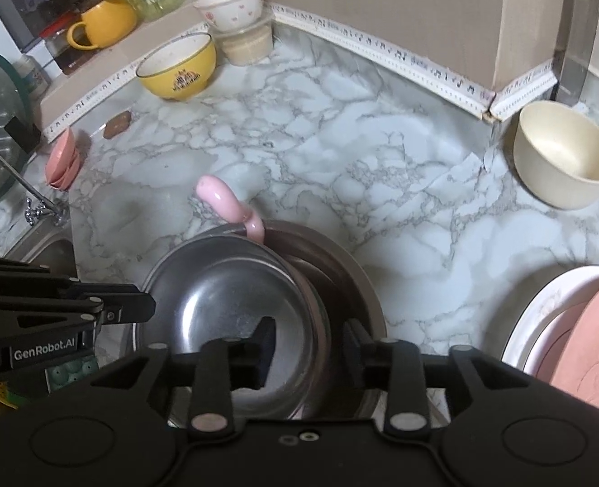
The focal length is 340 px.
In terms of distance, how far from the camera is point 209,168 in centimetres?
37.7

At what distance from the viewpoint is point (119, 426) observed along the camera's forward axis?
5.0cm

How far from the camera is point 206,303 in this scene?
19.8 cm

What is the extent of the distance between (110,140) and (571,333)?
2.094 feet

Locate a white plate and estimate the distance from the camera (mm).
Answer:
[534, 321], 189 mm

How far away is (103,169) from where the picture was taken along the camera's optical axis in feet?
1.450

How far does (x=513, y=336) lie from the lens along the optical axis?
0.609 ft

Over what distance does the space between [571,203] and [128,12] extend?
67.3cm

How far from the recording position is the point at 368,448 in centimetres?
5.0

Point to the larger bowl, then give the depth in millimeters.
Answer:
[354,282], 190 millimeters

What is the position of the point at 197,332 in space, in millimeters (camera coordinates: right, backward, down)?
(-64, -197, 55)

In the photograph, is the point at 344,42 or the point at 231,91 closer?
the point at 344,42

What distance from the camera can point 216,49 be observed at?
49.7cm

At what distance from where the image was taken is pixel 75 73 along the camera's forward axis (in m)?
0.426

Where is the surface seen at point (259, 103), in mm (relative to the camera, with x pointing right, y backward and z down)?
(-54, -425, -188)

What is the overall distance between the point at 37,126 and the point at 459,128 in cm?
64.3

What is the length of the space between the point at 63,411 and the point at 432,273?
0.849 ft

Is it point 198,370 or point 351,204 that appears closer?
point 198,370

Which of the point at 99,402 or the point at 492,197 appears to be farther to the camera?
the point at 492,197

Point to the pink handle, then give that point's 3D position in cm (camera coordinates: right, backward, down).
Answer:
[226, 201], at (-4.2, -18.7, -2.4)
